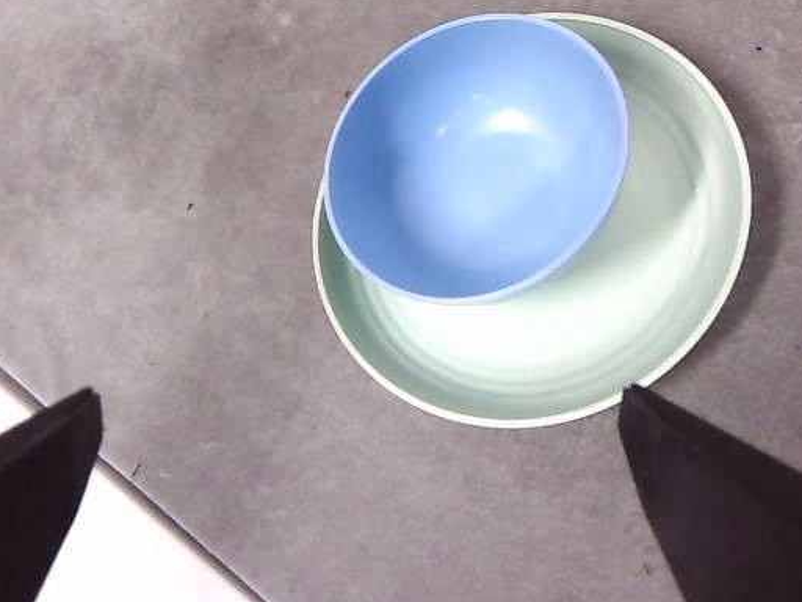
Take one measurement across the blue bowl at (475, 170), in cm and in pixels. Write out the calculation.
True size ~ 12.9 cm
Opposite edges: (326, 158), (627, 158)
Size in pixels = 627 - 326 = 301 px
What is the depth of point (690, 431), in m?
0.102
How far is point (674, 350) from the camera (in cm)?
28.1
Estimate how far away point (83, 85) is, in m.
0.530
